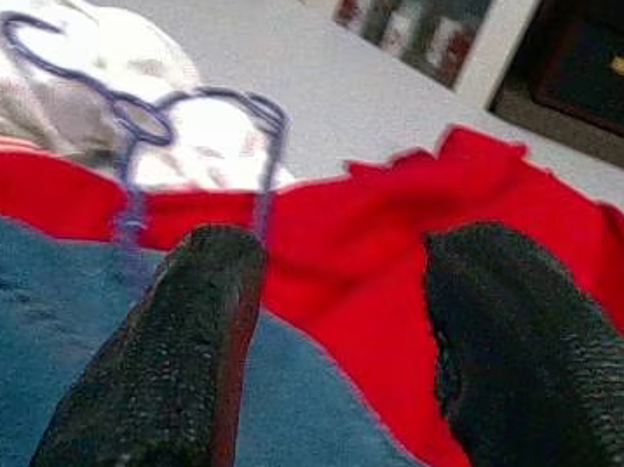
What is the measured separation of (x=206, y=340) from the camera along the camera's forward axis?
73 millimetres

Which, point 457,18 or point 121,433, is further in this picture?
point 457,18

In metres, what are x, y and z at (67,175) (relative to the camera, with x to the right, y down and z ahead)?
(-0.124, -0.030, 0.353)

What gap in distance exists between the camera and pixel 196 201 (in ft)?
1.293

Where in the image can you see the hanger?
(131,201)

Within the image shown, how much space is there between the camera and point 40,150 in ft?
1.187

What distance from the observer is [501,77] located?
1.273 metres

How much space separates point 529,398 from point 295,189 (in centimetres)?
36.7

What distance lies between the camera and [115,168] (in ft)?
1.359

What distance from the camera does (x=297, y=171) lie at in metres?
0.503

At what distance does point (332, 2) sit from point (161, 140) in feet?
3.098

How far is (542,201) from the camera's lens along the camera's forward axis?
0.462m

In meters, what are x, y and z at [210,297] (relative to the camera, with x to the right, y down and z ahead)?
(-0.012, 0.007, 0.081)

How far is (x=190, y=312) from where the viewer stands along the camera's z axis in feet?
0.251

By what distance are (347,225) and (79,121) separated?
0.163m

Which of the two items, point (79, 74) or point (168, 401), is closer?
point (168, 401)

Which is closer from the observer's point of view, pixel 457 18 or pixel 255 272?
pixel 255 272
